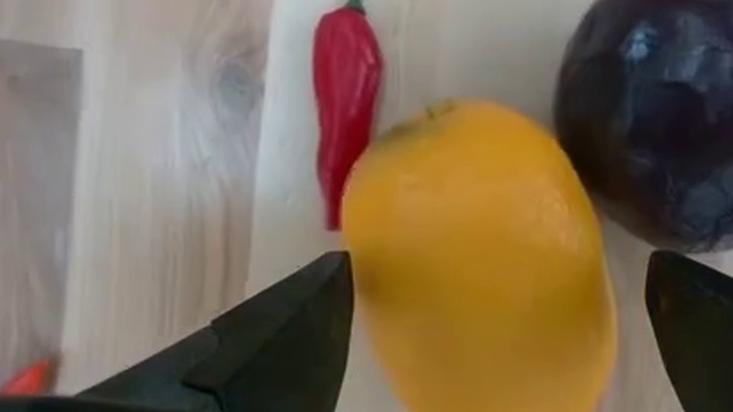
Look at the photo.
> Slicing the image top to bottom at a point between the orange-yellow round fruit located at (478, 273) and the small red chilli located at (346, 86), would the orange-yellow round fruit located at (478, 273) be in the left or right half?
right
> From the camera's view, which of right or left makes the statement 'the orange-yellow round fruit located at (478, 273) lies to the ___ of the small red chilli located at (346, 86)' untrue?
left
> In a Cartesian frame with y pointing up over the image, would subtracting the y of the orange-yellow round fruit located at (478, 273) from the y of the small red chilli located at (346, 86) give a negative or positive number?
positive
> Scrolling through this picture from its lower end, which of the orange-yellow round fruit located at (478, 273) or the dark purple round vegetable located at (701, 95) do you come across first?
the orange-yellow round fruit
